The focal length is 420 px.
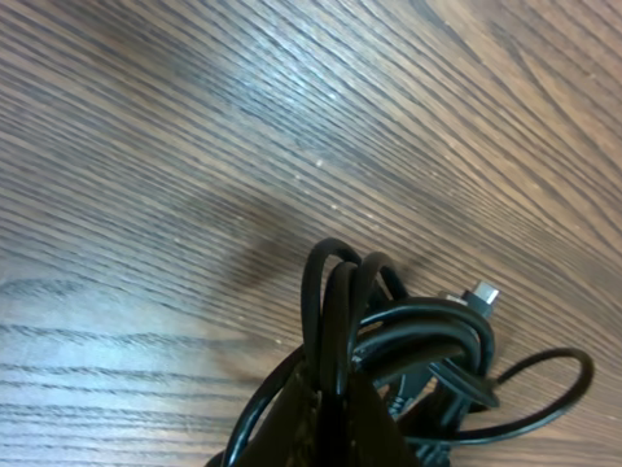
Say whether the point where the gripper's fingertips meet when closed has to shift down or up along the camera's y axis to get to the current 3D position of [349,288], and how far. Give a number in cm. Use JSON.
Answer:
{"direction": "up", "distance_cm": 2.0}

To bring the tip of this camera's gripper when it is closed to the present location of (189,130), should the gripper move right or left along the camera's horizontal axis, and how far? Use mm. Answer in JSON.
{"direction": "left", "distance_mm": 47}

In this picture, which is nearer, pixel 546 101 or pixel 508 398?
pixel 546 101

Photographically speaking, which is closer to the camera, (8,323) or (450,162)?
(8,323)

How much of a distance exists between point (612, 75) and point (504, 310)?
5.02 inches

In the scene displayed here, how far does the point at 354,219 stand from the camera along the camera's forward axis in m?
0.179

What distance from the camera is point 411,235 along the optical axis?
19.0cm

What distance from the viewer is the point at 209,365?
0.183 meters

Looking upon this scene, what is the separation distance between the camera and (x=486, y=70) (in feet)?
0.572

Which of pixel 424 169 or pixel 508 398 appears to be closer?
pixel 424 169

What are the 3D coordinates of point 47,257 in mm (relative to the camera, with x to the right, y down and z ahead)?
(-92, 8, 152)

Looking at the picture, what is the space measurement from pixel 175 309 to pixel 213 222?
0.039 m

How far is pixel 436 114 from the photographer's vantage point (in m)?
0.174

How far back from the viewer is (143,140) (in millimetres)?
148

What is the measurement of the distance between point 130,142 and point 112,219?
0.029 m

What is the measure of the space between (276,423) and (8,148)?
0.130m

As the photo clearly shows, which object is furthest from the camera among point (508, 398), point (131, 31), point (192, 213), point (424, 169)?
point (508, 398)

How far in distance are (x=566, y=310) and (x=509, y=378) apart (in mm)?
51

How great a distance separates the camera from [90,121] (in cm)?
14.2

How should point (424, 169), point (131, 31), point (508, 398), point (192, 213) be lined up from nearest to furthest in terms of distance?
1. point (131, 31)
2. point (192, 213)
3. point (424, 169)
4. point (508, 398)

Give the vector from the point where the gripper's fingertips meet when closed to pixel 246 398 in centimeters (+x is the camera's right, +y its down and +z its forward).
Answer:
(-3.4, 4.1, 9.8)

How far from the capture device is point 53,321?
159mm

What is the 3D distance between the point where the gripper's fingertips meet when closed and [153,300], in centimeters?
9.8

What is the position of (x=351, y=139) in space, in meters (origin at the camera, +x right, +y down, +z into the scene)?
(0.017, -0.038, 0.168)

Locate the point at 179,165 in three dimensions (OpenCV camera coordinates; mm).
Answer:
(-47, -24, 154)

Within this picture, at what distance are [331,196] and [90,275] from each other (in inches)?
3.74

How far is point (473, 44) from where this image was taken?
16.9 centimetres
